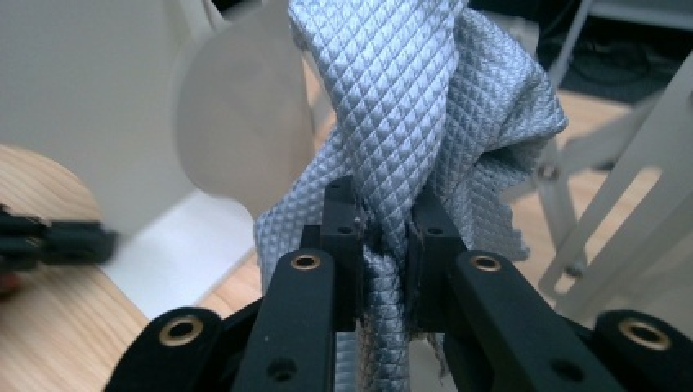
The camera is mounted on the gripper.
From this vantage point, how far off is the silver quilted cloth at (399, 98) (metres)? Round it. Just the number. 0.08
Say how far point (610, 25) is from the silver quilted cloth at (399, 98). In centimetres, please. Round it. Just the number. 209
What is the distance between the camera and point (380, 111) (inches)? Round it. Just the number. 3
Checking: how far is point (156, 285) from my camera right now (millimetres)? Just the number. 244
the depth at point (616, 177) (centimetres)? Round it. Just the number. 15
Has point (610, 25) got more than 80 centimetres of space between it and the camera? Yes
